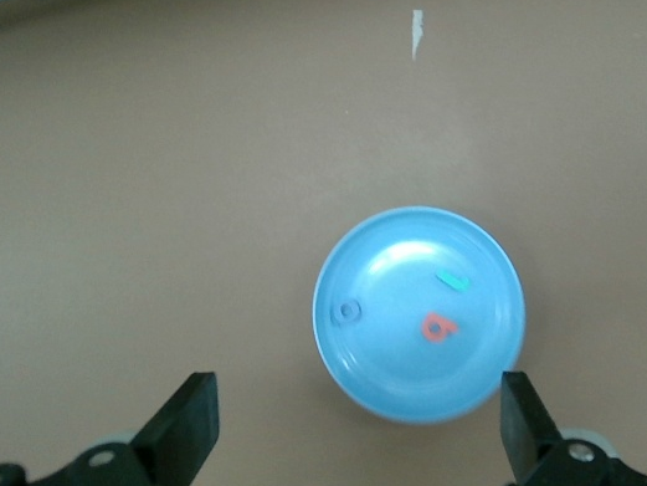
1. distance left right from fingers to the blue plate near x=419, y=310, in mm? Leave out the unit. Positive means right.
37
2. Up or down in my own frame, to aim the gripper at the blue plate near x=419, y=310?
down
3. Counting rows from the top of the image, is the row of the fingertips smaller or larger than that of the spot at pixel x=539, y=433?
smaller
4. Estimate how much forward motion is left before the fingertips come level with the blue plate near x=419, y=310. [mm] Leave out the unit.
296
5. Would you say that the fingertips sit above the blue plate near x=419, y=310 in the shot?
no
